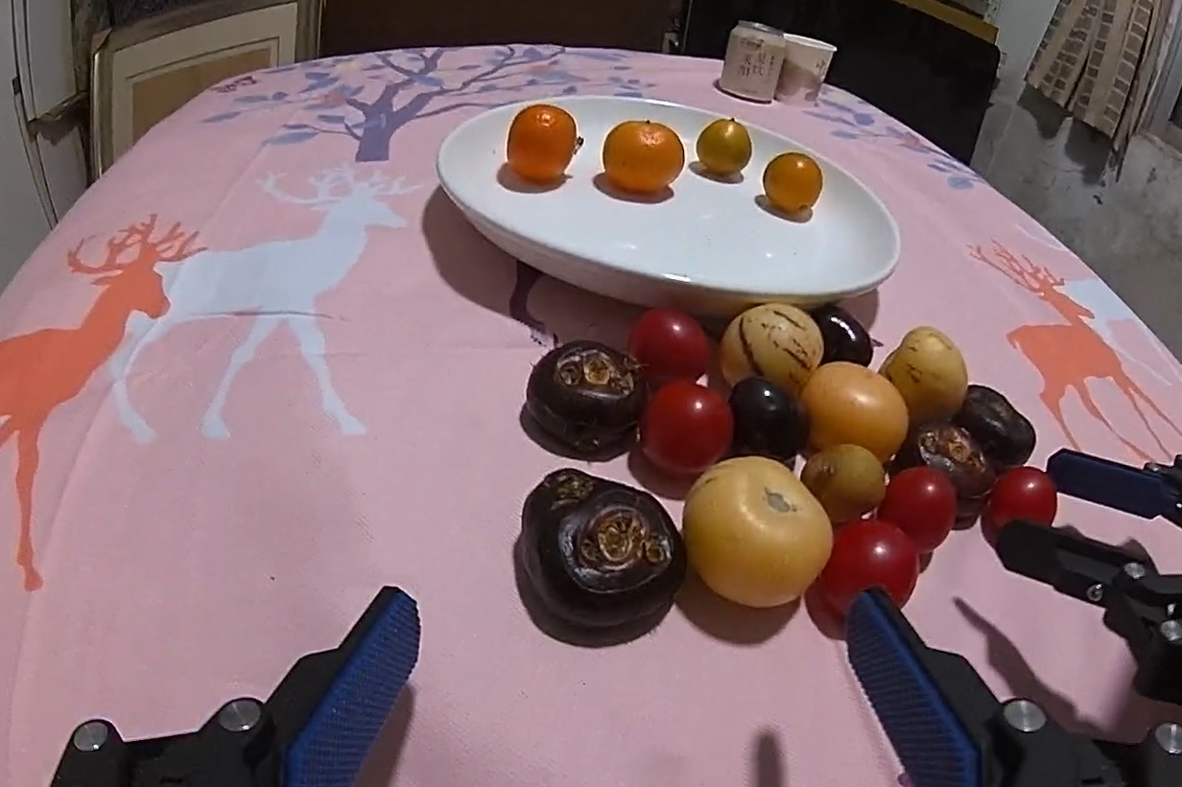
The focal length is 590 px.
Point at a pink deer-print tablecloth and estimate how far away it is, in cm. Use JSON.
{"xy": [254, 574], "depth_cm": 14.2}
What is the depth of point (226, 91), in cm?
44.3
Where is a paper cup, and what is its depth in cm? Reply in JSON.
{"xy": [806, 66], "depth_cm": 56.8}
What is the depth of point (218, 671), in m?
0.119
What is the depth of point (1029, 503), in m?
0.185
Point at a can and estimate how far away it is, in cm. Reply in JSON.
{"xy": [750, 58], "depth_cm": 54.8}
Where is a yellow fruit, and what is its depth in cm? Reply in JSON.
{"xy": [754, 530], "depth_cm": 15.0}
